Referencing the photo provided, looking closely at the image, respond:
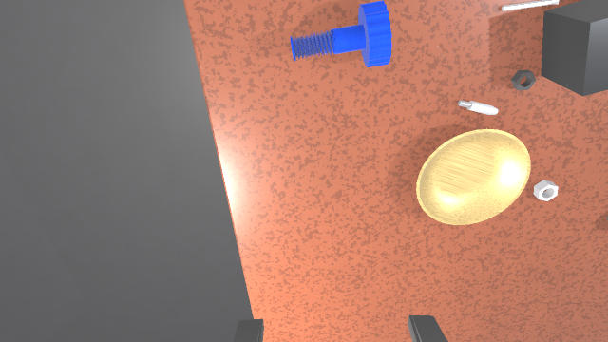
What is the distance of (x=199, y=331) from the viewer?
147.6cm

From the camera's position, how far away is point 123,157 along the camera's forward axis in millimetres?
1076

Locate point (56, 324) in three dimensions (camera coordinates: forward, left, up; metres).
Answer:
(1.426, 0.939, -0.582)

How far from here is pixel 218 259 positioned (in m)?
1.289

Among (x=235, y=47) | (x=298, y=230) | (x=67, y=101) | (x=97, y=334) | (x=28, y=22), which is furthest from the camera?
(x=97, y=334)

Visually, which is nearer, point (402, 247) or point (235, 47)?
point (235, 47)

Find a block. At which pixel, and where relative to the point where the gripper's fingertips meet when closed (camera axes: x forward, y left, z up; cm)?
(577, 47), offset (16.4, -19.8, 14.4)

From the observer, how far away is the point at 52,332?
145.0 cm

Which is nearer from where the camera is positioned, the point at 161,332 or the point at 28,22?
the point at 28,22

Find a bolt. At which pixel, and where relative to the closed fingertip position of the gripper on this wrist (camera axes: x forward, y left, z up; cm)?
[353, 37], offset (16.6, -2.8, 15.2)

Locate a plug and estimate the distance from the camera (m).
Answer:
[479, 107], 0.349 m

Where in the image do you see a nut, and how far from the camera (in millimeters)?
(527, 82), 342 millimeters

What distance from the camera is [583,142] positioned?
1.253ft

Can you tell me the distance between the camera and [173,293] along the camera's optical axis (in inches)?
53.66

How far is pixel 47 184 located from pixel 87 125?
0.828 ft

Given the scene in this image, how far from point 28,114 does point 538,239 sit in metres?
1.176

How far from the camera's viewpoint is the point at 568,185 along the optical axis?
0.408 meters

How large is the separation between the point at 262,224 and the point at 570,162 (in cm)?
33.3

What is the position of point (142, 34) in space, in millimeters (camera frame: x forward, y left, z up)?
(909, 392, 330)

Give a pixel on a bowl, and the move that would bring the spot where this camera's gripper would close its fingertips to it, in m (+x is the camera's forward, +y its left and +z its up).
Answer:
[473,177], offset (0.270, -0.167, 0.043)

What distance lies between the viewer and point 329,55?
0.328 m

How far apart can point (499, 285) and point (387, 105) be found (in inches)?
11.87
